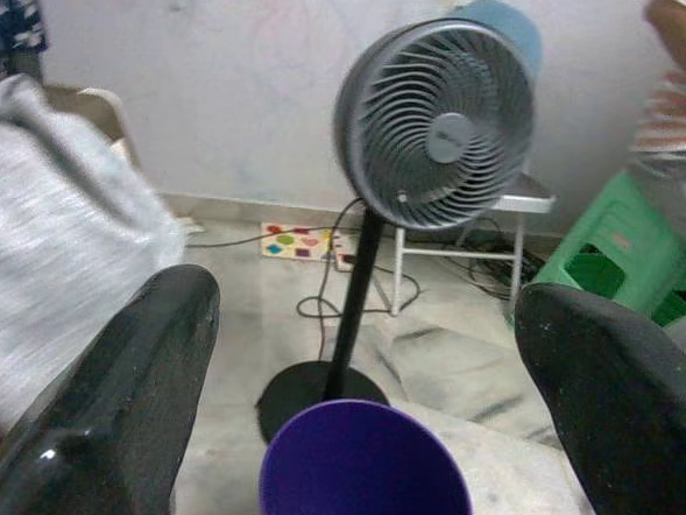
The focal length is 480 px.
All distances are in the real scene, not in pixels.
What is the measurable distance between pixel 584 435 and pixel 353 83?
52.9 centimetres

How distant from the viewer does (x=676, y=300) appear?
1.034 metres

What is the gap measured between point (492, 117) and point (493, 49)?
7.7 centimetres

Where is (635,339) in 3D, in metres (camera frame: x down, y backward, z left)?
(0.012, -0.070, -0.043)

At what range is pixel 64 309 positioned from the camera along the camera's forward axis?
0.213m

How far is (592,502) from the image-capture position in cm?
7.6

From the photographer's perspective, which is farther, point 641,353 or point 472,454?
point 472,454

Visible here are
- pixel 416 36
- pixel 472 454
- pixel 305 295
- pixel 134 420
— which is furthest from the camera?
pixel 305 295

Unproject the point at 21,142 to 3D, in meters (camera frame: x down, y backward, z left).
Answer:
(-0.058, -0.239, 0.163)

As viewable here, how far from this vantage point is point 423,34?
1.710ft

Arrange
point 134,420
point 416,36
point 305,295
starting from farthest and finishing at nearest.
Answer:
point 305,295 > point 416,36 > point 134,420

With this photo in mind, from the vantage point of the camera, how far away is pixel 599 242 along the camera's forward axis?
115.3 centimetres

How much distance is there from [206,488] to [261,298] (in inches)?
20.40

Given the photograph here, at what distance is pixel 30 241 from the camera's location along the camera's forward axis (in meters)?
0.207

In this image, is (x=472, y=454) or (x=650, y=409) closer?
(x=650, y=409)

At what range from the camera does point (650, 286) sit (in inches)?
40.12

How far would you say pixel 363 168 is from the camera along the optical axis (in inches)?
22.57

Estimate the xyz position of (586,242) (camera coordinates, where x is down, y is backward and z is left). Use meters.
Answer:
(-0.036, -1.182, -0.605)

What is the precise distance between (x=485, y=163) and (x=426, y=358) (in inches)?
27.66

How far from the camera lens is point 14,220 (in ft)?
0.675

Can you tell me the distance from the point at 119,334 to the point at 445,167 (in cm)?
56.7

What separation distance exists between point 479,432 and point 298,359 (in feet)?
1.433

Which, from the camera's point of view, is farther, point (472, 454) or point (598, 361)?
point (472, 454)
